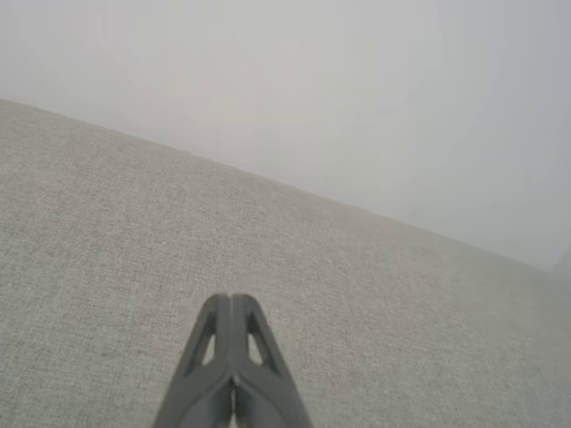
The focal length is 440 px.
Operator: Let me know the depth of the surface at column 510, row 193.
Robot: Maybe 73.6 centimeters.
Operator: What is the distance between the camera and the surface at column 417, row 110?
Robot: Roughly 64.8 centimeters from the viewpoint.
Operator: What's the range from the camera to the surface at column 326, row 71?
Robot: The depth is 60.8 centimeters.
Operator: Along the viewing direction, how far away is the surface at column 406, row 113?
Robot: Somewhere near 64.9 centimeters.
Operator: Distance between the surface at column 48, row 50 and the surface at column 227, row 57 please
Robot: About 23.8 centimeters apart.
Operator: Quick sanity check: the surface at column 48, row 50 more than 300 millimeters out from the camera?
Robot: yes
